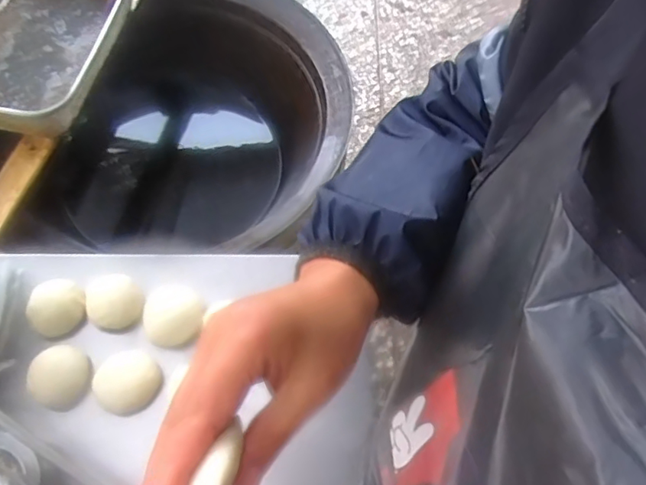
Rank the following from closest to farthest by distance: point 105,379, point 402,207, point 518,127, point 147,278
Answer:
1. point 518,127
2. point 402,207
3. point 105,379
4. point 147,278

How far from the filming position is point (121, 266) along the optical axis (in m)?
0.570

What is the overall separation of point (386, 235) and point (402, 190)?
0.122 feet

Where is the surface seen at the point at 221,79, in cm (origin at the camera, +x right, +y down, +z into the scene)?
(-17.6, -28.3, 94.8)

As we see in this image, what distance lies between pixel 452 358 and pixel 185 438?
0.432 feet

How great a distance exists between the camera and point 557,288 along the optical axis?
6.85 inches

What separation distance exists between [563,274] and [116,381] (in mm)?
437

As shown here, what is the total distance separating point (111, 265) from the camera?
0.570 m

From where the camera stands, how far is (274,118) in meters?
0.986

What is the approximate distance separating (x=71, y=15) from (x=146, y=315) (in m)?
0.602

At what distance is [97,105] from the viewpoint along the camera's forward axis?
115.3 cm

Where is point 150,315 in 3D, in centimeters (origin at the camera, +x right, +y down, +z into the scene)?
(-17.1, 7.2, 54.1)

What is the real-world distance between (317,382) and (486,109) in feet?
0.646

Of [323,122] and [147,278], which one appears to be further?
[323,122]

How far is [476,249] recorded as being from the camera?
26.5 cm

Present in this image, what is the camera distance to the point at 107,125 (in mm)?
1218

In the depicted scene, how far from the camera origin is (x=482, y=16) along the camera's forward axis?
191.0 cm

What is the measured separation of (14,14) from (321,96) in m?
0.488

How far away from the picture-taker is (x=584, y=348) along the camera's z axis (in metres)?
0.164

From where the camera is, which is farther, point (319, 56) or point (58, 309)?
point (319, 56)

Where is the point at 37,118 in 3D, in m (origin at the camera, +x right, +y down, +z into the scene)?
(-0.376, -0.164, 0.722)

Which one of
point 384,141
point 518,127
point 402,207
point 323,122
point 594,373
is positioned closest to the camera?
point 594,373
